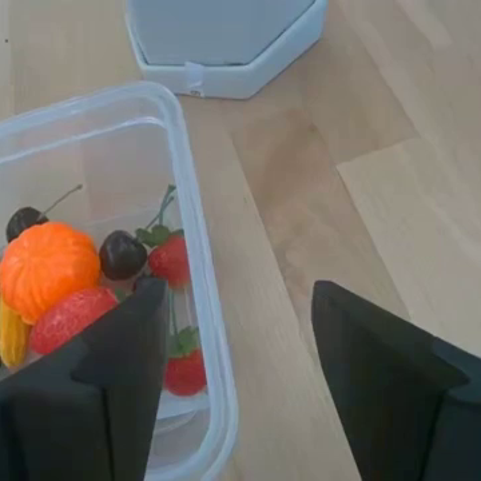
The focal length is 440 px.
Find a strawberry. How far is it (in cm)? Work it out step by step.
Position in the image: (88, 302)
Edge pixels: (31, 345), (107, 288)
Size in the image = √((107 - 31)² + (345 - 288)²) = 95 px
Physical size ≈ 4.0 cm
Depth = focal length · physical size / size in the image = 440 · 4.0 / 95 = 18.5 cm
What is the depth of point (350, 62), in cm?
26.0
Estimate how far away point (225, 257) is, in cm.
22.6
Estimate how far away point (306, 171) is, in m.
0.24
